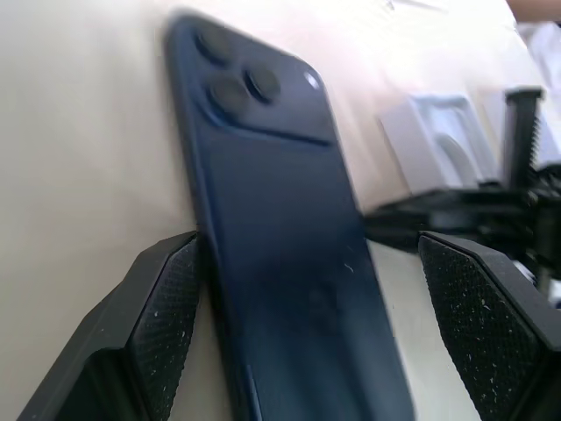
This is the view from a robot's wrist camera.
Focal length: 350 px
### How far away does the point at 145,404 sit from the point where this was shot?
6.1 centimetres.

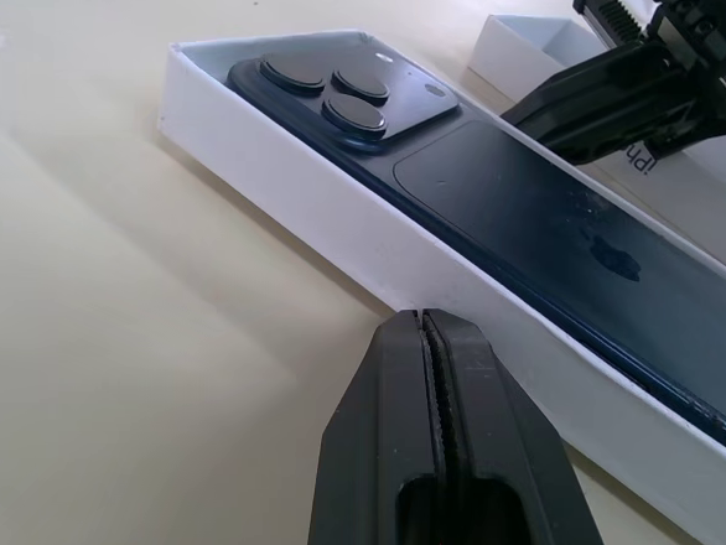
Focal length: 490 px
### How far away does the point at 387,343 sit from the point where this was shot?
7.9 centimetres.

